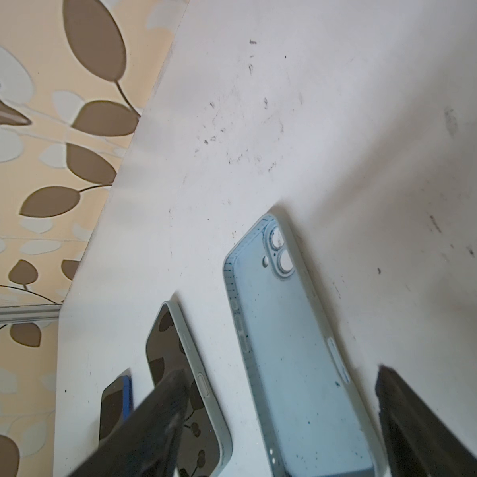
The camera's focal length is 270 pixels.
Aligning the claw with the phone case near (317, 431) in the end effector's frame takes 22 mm right and 74 mm down.
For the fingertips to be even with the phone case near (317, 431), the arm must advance 27 mm.
